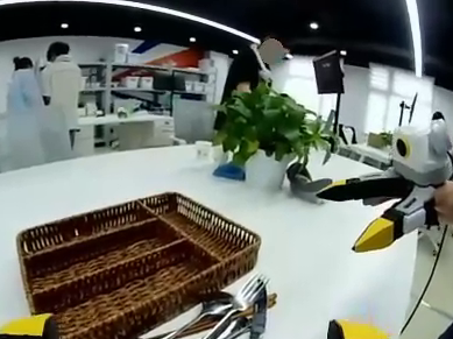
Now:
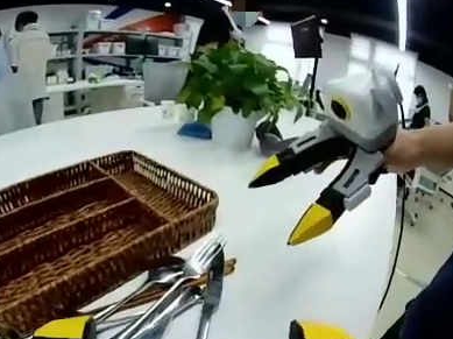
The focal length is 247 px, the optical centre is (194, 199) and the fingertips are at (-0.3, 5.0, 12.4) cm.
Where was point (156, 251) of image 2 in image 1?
[208, 286]
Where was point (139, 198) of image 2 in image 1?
[190, 239]
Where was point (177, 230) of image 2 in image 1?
[226, 268]
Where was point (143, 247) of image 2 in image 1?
[199, 283]
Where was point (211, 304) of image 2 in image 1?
[257, 332]
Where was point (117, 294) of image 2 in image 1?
[174, 323]
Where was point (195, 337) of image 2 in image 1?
out of view
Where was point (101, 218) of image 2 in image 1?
[156, 255]
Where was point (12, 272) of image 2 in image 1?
[71, 300]
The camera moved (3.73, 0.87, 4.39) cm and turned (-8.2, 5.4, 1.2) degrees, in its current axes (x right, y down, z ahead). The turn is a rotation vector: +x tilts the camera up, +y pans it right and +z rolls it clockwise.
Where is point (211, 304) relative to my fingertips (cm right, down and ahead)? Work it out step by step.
In image 1: (257, 332)
Lens distortion: too large to triangulate
Estimated depth ≈ 25.9 cm
Right of the camera ≈ 1.9 cm
Down from the camera ≈ 11.8 cm
From the fingertips = (right, down, depth) - fingertips = (1.9, 11.8, 25.9) - (-0.3, 5.0, 12.4) = (2.2, 6.8, 13.5) cm
Would the fingertips close on that exact spot? no
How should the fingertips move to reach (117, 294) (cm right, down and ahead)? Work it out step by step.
In image 1: (174, 323)
Lens distortion: too large to triangulate
Estimated depth ≈ 25.9 cm
Right of the camera ≈ -8.9 cm
Down from the camera ≈ 10.9 cm
From the fingertips = (right, down, depth) - fingertips = (-8.9, 10.9, 25.9) - (-0.3, 5.0, 12.4) = (-8.6, 5.9, 13.5) cm
Would the fingertips close on that exact spot? no
